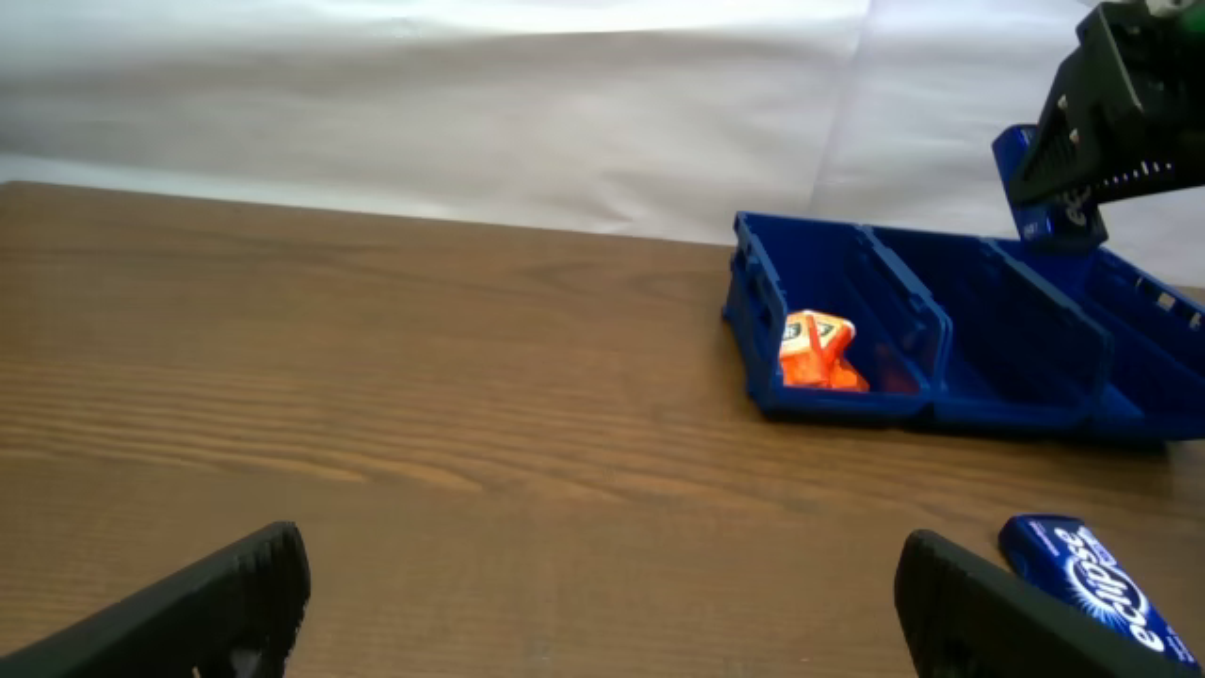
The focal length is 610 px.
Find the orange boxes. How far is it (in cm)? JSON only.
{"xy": [816, 353], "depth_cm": 38.6}
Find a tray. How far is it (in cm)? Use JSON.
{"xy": [755, 330], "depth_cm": 40.0}
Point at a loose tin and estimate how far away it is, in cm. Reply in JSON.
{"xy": [1081, 564], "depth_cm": 28.1}
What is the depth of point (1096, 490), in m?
0.359
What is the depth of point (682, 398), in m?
0.401
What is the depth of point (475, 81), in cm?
53.9
